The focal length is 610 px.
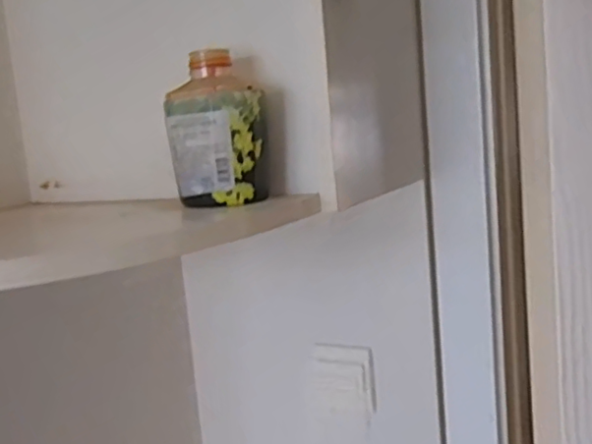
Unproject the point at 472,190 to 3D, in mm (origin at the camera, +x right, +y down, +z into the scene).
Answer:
(215, -39, 749)

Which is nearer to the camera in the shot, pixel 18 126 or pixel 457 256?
pixel 18 126

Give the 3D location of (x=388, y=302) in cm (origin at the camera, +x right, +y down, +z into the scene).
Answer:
(12.0, 10.3, 79.5)

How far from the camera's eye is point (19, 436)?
967 mm

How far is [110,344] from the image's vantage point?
113.2 centimetres

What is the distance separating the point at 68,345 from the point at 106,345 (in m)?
0.07

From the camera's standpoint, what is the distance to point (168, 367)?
3.934 ft

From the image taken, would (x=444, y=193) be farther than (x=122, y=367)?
No

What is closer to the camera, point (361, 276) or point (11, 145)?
point (11, 145)

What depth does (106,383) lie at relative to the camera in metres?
1.12

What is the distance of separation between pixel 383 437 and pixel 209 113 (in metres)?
0.54

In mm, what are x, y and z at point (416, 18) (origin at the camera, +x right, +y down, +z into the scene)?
(142, -240, 721)

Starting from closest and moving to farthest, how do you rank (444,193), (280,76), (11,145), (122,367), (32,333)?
1. (280,76)
2. (11,145)
3. (444,193)
4. (32,333)
5. (122,367)

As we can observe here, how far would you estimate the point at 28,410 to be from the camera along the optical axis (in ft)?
3.25

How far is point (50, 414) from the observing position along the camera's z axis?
1.02 metres

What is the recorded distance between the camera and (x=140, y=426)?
115.3 centimetres

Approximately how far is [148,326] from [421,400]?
1.946 feet

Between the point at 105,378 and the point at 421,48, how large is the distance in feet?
2.62

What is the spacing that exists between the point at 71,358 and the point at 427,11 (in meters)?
0.82

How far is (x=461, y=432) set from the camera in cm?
79.5

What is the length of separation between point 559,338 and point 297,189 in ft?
0.78

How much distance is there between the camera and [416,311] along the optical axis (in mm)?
785

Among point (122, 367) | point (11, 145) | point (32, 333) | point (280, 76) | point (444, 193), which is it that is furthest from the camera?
point (122, 367)
